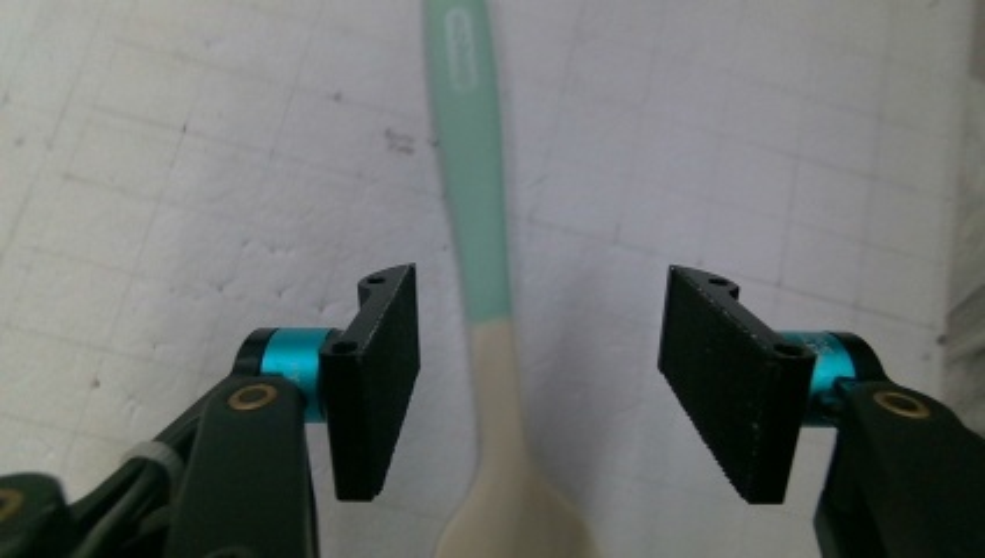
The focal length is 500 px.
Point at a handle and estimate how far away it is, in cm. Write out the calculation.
Location: (470, 201)
Endpoints: (441, 162), (501, 157)
Apparent span = √((501 - 441)² + (162 - 157)²) = 60 px
True span ≈ 1.6 cm
Distance = focal length × true span / apparent span = 500 × 1.6 / 60 = 13.3 cm
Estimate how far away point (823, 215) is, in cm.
14.2
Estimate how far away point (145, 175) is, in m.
0.127
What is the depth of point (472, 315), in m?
0.129
